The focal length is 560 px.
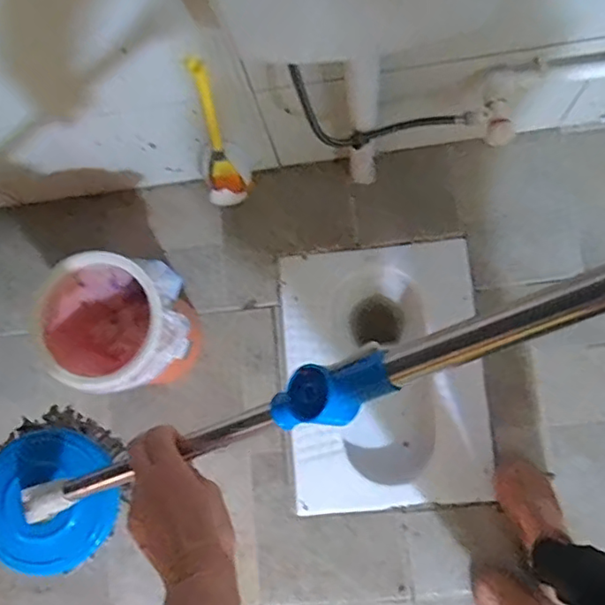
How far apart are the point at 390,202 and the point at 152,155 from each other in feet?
1.622

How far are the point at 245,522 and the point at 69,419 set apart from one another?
1.740 ft

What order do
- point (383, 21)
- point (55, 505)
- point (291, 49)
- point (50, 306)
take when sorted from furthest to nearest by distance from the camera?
1. point (50, 306)
2. point (383, 21)
3. point (291, 49)
4. point (55, 505)

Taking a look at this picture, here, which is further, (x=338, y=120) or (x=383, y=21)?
(x=338, y=120)

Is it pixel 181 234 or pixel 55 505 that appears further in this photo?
pixel 181 234

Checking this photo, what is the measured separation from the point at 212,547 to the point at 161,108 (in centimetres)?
75.6

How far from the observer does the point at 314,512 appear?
1081 mm

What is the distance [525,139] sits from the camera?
1.162 meters

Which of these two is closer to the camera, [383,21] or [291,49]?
[291,49]

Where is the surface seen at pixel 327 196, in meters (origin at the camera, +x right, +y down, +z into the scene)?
(0.054, -0.227, 1.200)

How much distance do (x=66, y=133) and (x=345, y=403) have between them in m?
0.881

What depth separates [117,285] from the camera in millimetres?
1025

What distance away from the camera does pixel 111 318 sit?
3.566 feet

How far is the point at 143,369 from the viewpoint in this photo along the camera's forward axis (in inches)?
36.10

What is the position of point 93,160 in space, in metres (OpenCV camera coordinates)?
(-0.412, -0.280, 1.116)

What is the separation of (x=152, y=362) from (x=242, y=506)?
1.246 ft

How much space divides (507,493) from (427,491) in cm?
17.2

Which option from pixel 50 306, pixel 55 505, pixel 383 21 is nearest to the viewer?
pixel 55 505

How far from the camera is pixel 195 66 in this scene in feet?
2.755

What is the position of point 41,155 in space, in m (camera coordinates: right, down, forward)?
(-0.499, -0.281, 1.090)

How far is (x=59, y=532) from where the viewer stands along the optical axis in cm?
62.4

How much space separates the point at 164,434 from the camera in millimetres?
463

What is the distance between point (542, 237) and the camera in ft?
3.662
